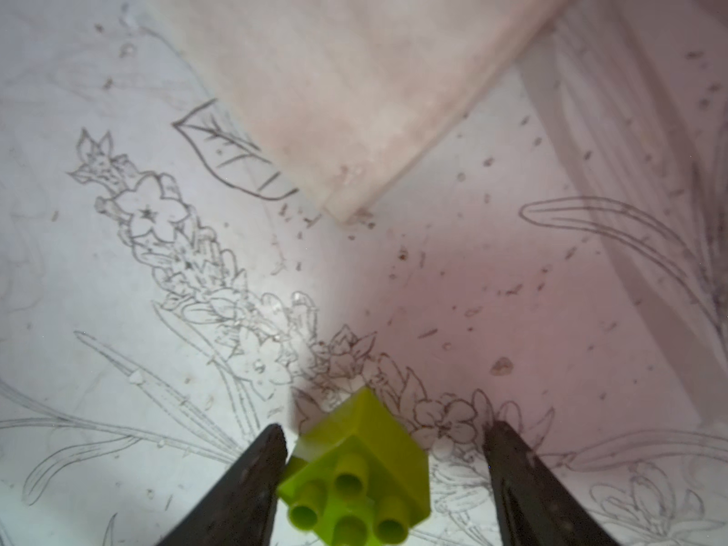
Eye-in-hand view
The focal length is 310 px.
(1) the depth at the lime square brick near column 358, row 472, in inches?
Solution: Its depth is about 3.0 in.
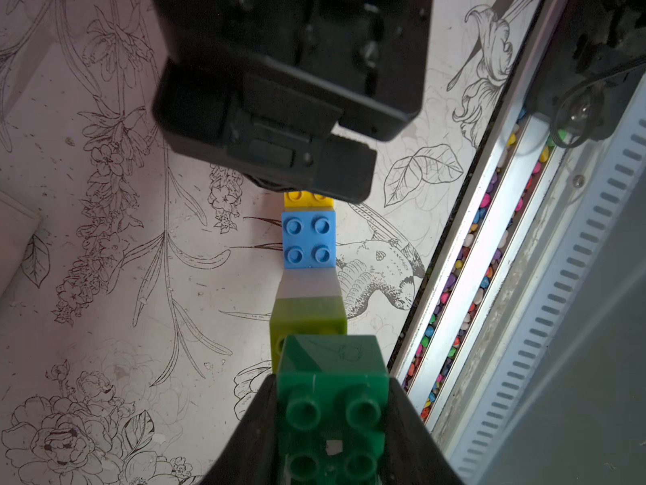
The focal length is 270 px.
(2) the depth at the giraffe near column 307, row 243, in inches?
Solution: Its depth is about 6.3 in.
